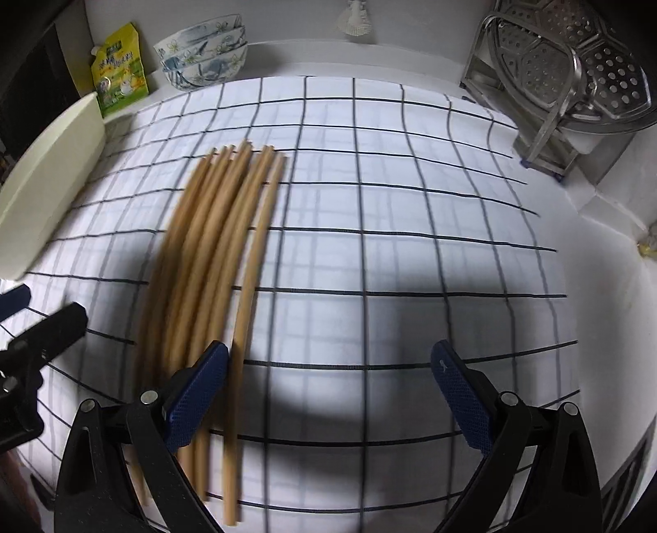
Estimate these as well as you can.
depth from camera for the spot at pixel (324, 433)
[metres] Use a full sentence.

The camera sees the spot at pixel (324, 433) at a depth of 0.104 metres.

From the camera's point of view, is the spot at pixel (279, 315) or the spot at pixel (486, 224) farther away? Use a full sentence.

Between the spot at pixel (486, 224) and the spot at pixel (279, 315), the object deeper in the scene is the spot at pixel (486, 224).

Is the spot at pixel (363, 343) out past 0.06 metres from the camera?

yes

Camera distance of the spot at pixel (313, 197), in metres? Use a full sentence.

From the viewpoint of this photo, the spot at pixel (313, 197) is 0.159 metres away.

